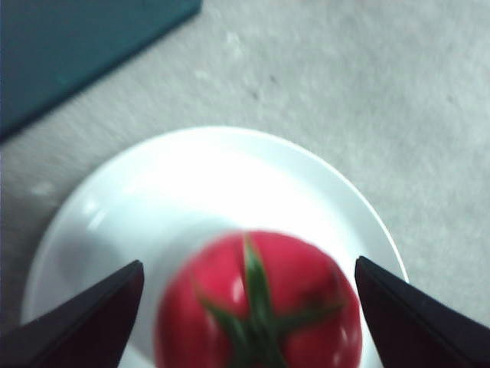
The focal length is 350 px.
The tomato at [259, 303] is located 1.3 cm from the end effector's fingertips.
